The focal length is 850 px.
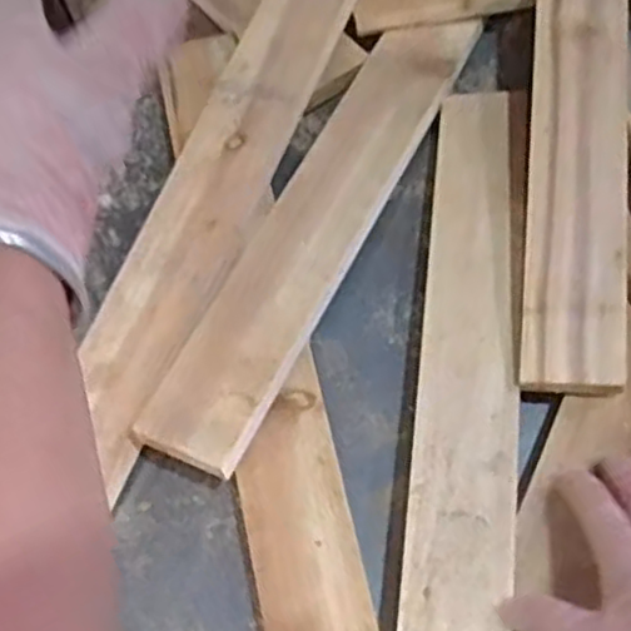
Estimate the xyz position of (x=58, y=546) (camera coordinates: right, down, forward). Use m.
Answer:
(-0.077, 0.070, 0.256)

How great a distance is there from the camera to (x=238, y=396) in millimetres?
564

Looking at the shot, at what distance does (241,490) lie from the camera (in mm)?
560

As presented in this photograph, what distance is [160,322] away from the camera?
0.61 meters

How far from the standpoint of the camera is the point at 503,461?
0.54m

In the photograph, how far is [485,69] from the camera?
0.74 metres

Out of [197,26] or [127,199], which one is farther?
[197,26]

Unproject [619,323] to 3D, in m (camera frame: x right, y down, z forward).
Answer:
(0.203, 0.005, 0.561)

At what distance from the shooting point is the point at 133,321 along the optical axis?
0.62m

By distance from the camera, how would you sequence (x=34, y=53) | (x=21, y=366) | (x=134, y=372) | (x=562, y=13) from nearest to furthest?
1. (x=21, y=366)
2. (x=34, y=53)
3. (x=134, y=372)
4. (x=562, y=13)

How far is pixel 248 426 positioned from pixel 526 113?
1.085 feet

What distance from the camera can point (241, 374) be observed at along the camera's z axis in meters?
0.57

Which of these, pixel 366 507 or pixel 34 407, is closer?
pixel 34 407

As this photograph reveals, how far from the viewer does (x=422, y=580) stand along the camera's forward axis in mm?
507

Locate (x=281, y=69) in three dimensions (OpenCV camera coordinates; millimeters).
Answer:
(-26, -191, 691)

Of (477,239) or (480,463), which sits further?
(477,239)

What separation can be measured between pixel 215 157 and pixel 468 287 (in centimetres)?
21.7

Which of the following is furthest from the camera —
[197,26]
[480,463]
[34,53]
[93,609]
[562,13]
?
[197,26]

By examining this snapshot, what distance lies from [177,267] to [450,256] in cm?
19.9

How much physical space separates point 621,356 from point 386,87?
30.5 cm

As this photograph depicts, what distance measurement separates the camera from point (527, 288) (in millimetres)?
586

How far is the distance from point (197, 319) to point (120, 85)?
0.27 meters

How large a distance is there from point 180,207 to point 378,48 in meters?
0.22
